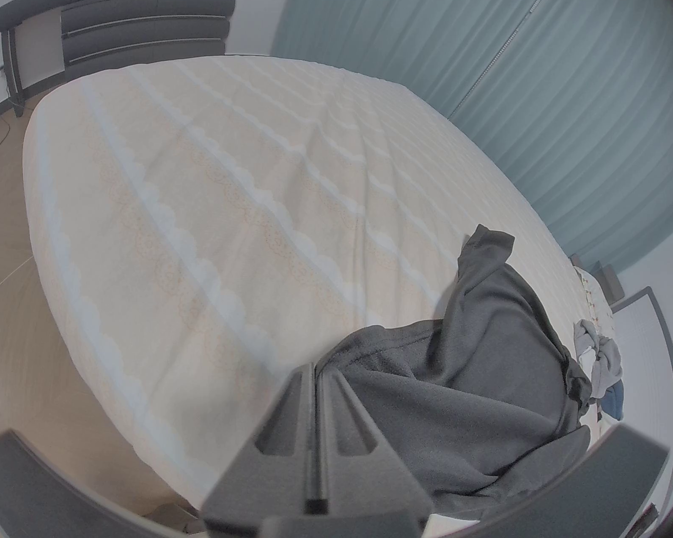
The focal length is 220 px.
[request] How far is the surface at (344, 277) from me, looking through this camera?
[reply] 6.7in
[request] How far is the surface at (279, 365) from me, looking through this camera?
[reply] 4.7in
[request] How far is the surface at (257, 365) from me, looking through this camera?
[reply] 4.4in
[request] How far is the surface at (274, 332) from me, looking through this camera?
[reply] 5.0in
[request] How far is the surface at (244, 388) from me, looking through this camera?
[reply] 4.1in
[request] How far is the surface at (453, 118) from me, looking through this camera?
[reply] 44.7in
